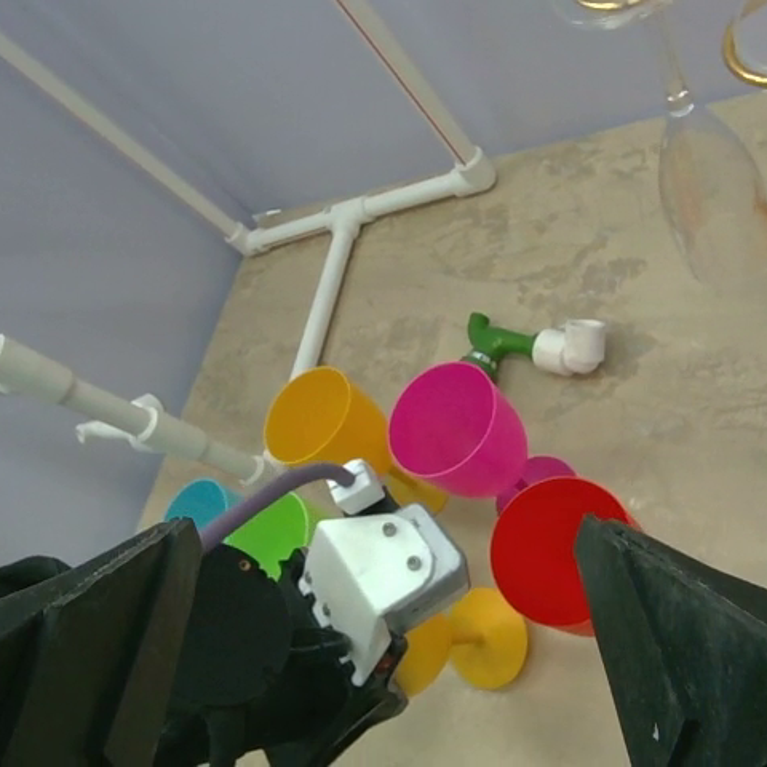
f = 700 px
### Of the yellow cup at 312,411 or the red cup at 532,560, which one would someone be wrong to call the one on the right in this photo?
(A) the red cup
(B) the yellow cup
B

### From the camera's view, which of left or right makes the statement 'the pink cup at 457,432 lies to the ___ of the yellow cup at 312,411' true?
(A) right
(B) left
A

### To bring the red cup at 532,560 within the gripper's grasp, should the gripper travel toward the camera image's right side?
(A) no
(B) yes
B

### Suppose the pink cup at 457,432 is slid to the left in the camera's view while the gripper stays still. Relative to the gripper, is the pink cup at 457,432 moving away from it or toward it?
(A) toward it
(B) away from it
A

